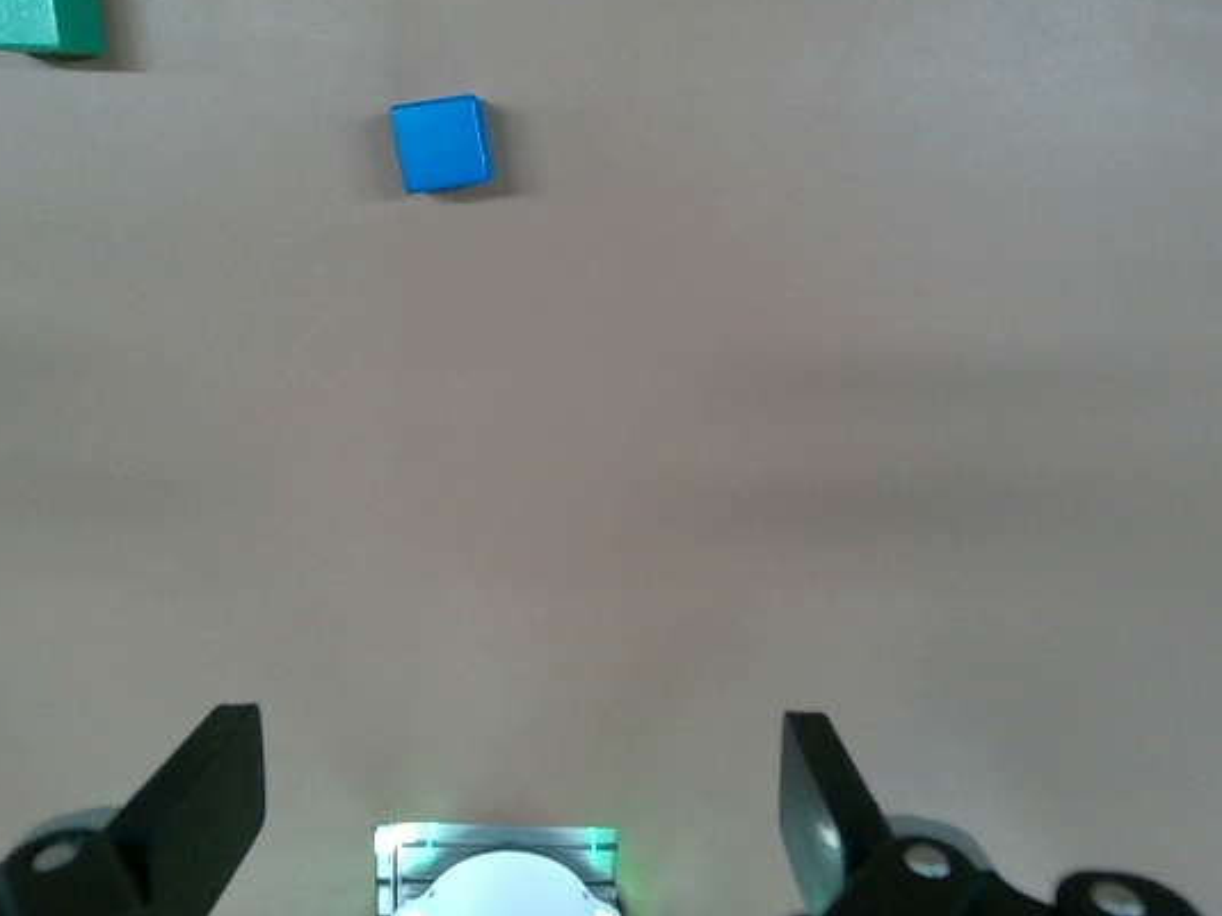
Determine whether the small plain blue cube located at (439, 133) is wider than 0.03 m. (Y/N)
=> Y
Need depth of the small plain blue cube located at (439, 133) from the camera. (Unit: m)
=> 0.507 m
